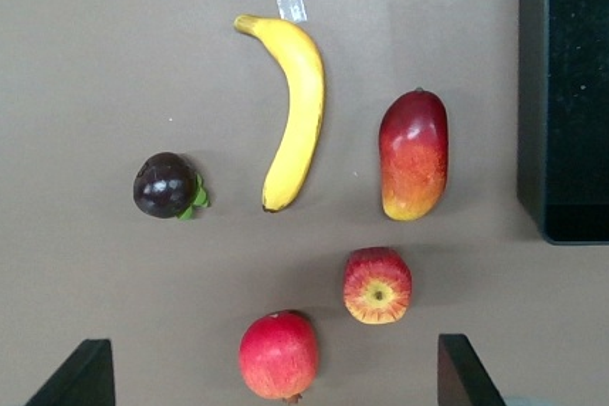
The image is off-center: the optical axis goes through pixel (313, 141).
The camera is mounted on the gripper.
<question>From the gripper camera's point of view, where exactly is the curved yellow banana? Please answer with x, y, z in inches using the axes x forward, y right, z down.</question>
<answer>(19.9, -1.0, -3.6)</answer>
<question>In the camera's frame, with x forward, y right, z down, what is the (x, y, z) position of the small red apple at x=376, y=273 in inches?</question>
<answer>(19.4, 2.2, 4.7)</answer>
